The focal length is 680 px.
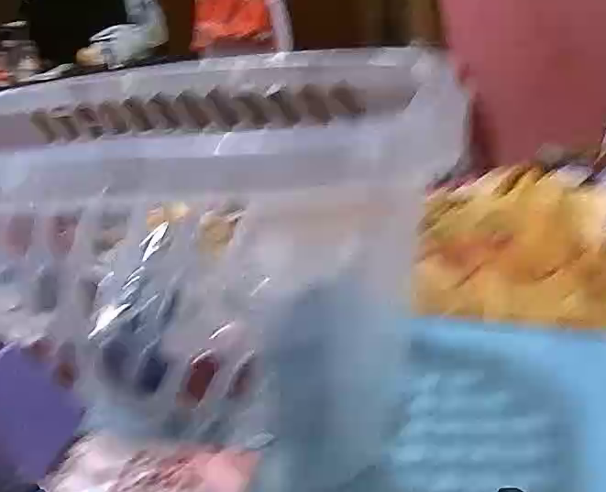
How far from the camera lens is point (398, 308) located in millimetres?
214

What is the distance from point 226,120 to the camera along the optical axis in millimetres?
352

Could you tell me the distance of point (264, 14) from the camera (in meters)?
2.327

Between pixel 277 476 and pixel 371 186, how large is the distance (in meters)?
0.111

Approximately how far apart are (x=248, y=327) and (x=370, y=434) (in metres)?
0.062

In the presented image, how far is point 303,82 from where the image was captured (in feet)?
1.093

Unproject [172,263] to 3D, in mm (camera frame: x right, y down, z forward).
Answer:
(-37, 5, 193)

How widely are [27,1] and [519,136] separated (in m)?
2.387

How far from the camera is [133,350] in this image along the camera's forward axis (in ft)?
0.695

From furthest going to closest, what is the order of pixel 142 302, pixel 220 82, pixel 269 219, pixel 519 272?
1. pixel 519 272
2. pixel 220 82
3. pixel 142 302
4. pixel 269 219

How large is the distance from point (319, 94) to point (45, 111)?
0.559 feet

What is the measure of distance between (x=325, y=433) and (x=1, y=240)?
0.397ft

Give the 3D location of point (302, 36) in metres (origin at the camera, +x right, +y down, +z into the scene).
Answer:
(0.001, -0.754, 2.375)

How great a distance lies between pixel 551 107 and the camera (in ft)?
8.388

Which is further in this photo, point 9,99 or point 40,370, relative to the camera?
point 9,99

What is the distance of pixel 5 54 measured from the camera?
3.015 m

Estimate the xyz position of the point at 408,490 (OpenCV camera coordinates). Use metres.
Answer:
(0.037, 0.083, 0.221)

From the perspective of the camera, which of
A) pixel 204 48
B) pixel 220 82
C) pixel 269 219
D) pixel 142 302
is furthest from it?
pixel 204 48

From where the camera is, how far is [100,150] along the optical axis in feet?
0.556

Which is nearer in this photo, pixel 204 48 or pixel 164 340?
pixel 164 340

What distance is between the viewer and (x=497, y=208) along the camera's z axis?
945 millimetres

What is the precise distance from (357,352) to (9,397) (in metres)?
0.111

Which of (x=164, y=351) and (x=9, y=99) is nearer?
(x=164, y=351)
